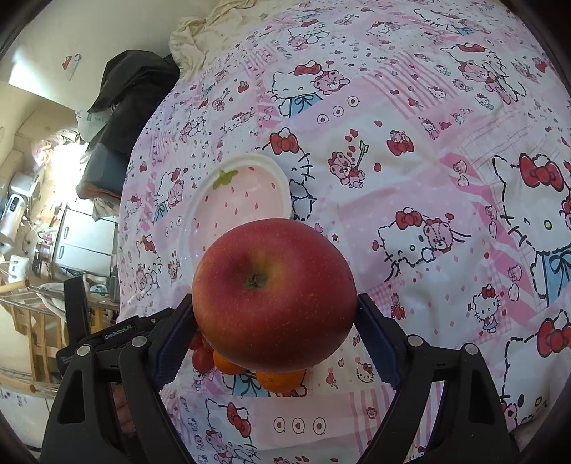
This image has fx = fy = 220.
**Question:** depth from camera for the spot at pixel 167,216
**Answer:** The range from the camera to the spot at pixel 167,216 is 37.3 centimeters.

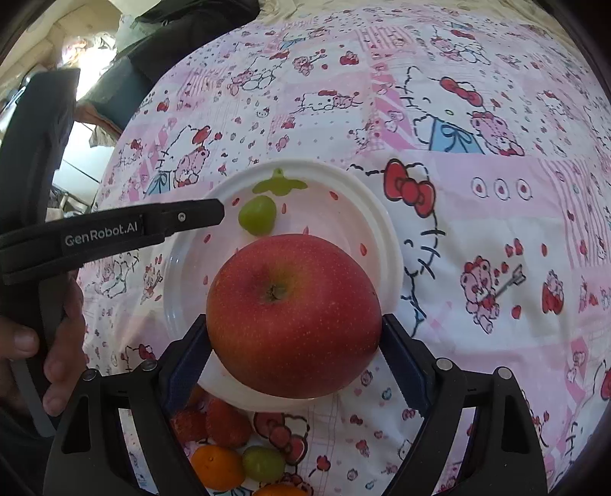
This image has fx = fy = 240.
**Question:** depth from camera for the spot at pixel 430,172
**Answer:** The range from the camera to the spot at pixel 430,172 is 14.5 centimeters.

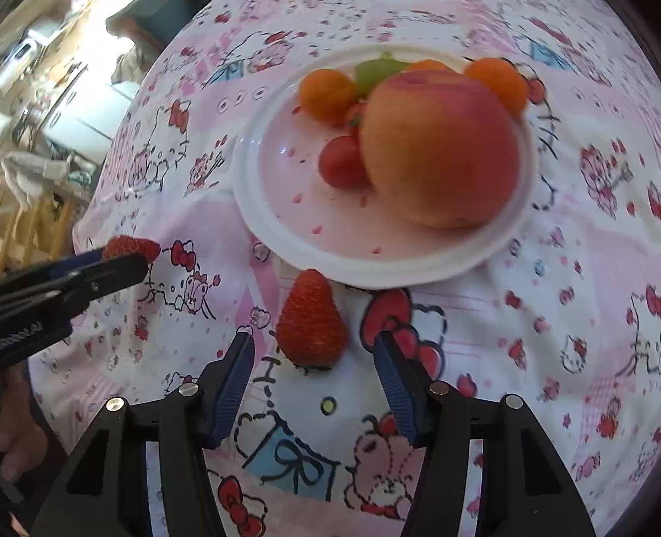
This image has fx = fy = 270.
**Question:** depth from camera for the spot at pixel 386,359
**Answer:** The range from the camera to the spot at pixel 386,359 is 9.6 centimeters.

